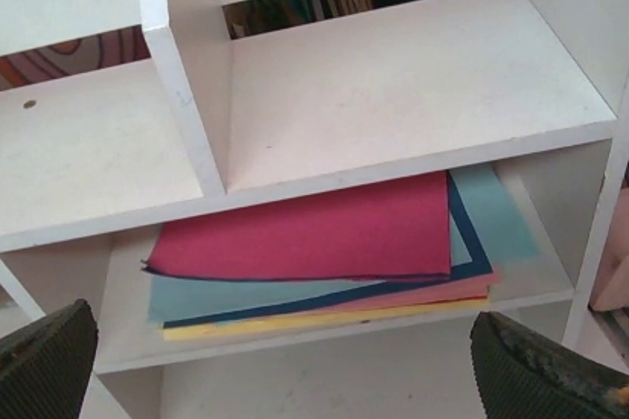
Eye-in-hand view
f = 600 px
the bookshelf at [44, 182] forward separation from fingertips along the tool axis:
6.1 inches.
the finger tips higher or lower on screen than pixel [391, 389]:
Higher.
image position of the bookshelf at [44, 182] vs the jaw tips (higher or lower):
Higher.
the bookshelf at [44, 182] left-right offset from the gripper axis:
5.2 inches left.
